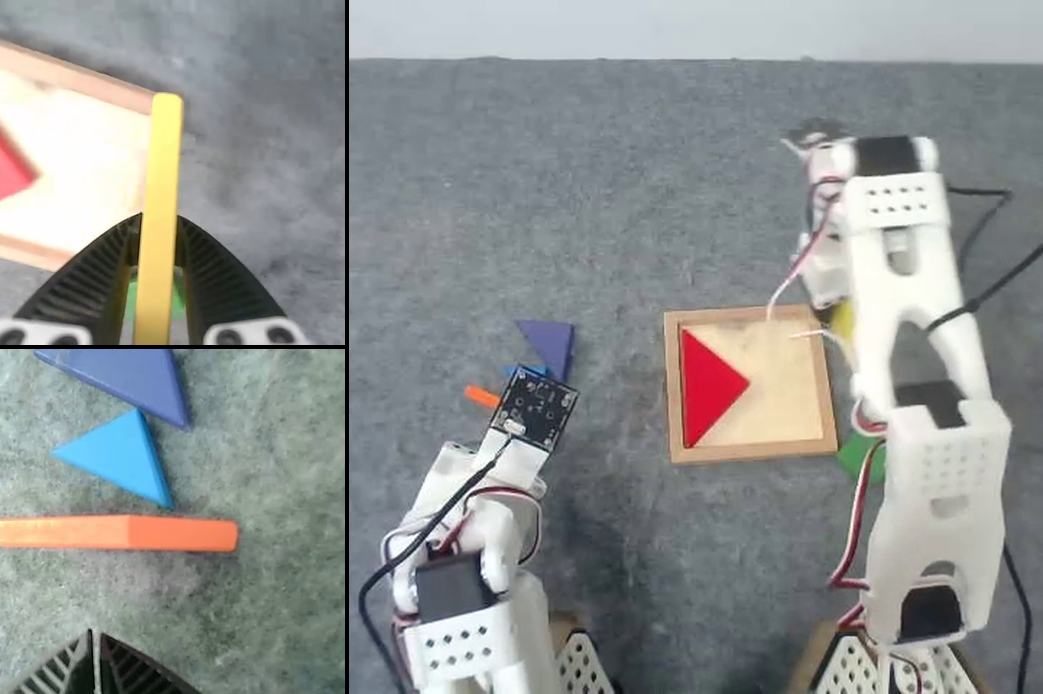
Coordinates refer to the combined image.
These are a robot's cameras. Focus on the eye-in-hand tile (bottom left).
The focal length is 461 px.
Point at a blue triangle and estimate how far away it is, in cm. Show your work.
Location: (115, 456)
Endpoints: (111, 482), (143, 414)
Span in the image = sqrt((143 - 111)**2 + (482 - 414)**2) = 75 px
Physical span ~ 2.2 cm
Depth = focal length * physical span / span in the image = 461 * 2.2 / 75 = 13.5 cm
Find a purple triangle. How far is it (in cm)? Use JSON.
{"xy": [115, 368], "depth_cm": 14.2}
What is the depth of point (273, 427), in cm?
13.5
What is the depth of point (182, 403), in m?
0.138
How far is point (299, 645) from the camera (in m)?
0.136
